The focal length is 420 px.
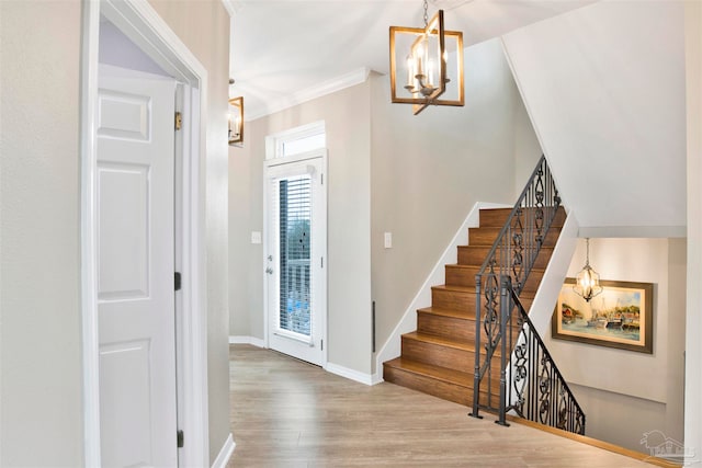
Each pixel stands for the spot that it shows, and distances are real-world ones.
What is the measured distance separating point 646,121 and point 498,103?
248 cm

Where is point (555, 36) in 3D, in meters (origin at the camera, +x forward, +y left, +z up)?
(2.92, -1.44, 1.39)

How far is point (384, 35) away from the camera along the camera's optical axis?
3.07 m

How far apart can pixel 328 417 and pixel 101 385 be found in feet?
5.66

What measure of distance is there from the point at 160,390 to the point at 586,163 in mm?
3606

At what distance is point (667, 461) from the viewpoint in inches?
94.4

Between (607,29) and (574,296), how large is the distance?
12.5 feet

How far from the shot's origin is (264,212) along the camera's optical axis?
4824 millimetres

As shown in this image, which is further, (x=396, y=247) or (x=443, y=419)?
(x=396, y=247)

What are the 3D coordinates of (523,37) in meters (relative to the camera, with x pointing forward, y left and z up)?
(3.06, -1.27, 1.45)

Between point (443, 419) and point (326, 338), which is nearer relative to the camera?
point (443, 419)

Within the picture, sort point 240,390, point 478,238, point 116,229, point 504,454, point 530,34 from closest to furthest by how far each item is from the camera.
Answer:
point 116,229 < point 504,454 < point 530,34 < point 240,390 < point 478,238

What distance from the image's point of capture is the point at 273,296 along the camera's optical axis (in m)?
4.75

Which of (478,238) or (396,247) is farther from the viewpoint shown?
(478,238)

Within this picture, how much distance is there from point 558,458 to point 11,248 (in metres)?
2.85

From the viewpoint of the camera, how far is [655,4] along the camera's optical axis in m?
2.43

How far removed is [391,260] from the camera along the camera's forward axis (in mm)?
3939

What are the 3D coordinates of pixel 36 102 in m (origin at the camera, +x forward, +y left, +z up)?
(0.95, 0.72, 0.30)

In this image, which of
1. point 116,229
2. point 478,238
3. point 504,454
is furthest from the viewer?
point 478,238

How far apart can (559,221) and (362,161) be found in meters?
2.28

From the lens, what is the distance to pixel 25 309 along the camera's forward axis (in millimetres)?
921

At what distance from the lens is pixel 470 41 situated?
3.16m

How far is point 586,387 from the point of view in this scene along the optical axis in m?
5.46
